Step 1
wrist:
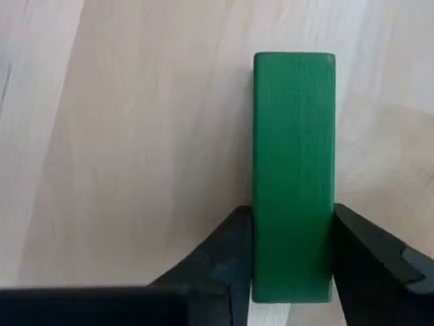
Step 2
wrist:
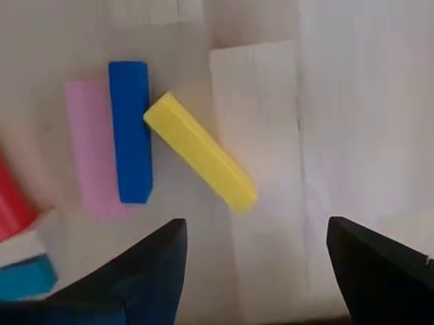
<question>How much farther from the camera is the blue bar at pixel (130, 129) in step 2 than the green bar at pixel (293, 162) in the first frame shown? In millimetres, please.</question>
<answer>71 millimeters</answer>
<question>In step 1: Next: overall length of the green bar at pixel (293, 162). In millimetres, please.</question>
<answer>71 millimeters</answer>
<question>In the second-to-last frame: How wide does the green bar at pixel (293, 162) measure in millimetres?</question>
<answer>23 millimeters</answer>
